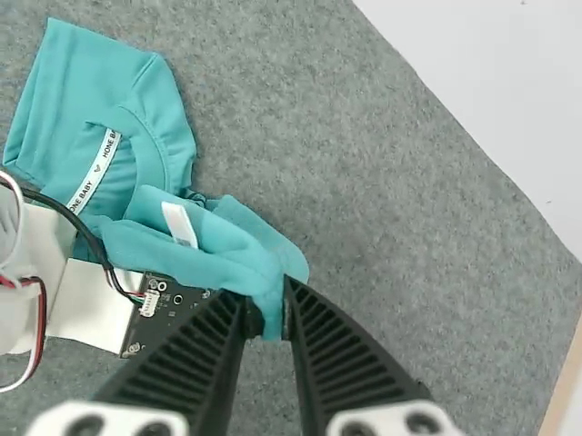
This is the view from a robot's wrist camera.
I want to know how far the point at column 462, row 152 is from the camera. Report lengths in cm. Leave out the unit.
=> 47.8
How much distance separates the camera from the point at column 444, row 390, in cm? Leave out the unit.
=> 42.9
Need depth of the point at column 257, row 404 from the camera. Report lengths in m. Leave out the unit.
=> 0.339
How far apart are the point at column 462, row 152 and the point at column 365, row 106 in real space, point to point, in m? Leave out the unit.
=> 0.140
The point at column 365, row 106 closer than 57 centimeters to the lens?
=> Yes
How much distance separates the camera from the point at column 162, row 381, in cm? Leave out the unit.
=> 8.6
